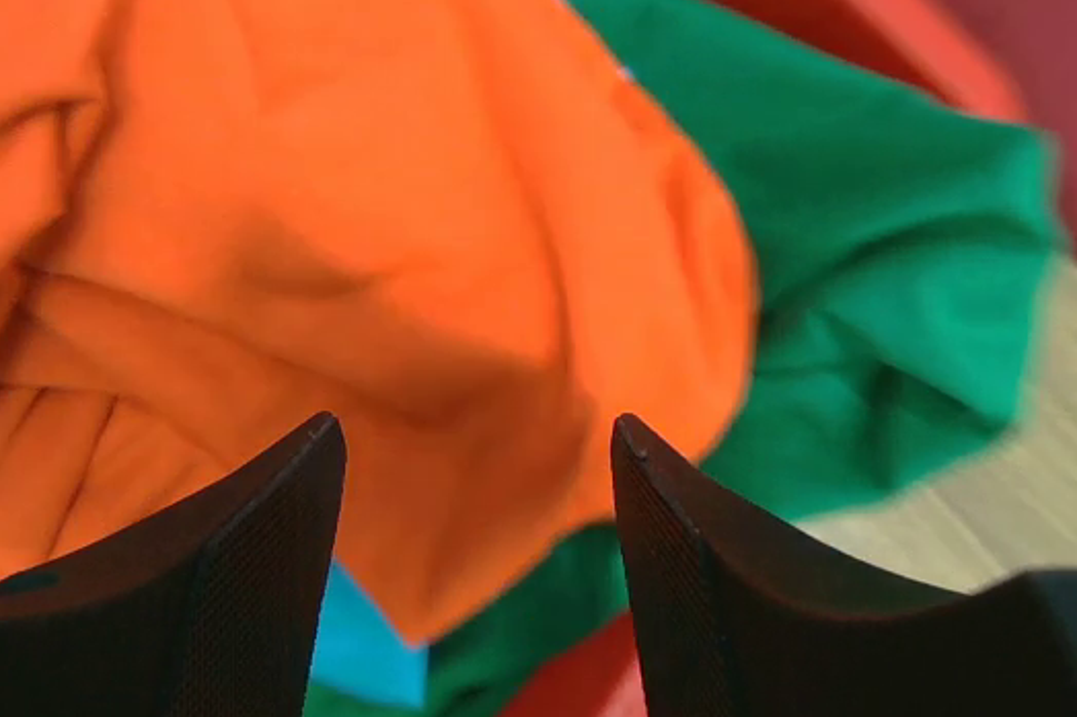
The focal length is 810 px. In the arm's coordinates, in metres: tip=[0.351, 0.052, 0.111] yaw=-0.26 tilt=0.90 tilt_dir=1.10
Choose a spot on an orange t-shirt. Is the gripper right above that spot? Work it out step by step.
Orange t-shirt: at (229, 151)
Where the gripper would land: (457, 426)
Offset right in the image ≈ -0.044 m
Offset up in the image ≈ 0.053 m
Image right, in the arm's axes = (cos(yaw), sin(yaw)) = (cos(-0.26), sin(-0.26)) = (0.966, -0.257)
Image up, in the arm's axes = (-sin(yaw), cos(yaw)) = (0.257, 0.966)
Move = offset right × image right + offset up × image up = -0.044 × (0.966, -0.257) + 0.053 × (0.257, 0.966) = (-0.029, 0.063) m
Goal = tip + move = (0.351, 0.052) + (-0.029, 0.063) = (0.322, 0.115) m
Length of the move = √((-0.029)² + 0.063²) = 0.069 m
Lined up (within 0.02 m)? 0.069 ≥ 0.02, so no
